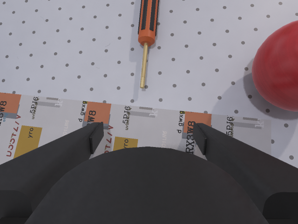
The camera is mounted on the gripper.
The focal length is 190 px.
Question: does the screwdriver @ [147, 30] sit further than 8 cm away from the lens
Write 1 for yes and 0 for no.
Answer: 1

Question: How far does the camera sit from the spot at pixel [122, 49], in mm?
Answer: 195

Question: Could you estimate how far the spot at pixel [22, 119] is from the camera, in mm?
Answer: 189

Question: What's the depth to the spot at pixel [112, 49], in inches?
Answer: 7.7

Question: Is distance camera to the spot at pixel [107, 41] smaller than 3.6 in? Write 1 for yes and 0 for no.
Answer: 0

